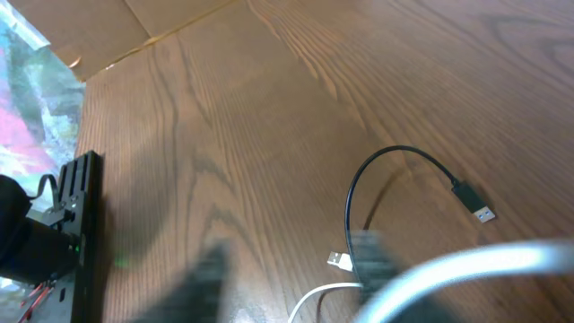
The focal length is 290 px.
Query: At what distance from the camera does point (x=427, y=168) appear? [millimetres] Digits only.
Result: 308
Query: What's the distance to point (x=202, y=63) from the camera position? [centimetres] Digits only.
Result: 60.2
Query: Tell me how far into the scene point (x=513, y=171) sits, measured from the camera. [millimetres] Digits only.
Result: 277
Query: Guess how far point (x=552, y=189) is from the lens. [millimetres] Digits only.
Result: 258
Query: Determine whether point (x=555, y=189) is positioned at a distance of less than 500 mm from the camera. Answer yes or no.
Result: Yes.
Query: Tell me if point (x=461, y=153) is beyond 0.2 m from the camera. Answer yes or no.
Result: Yes.
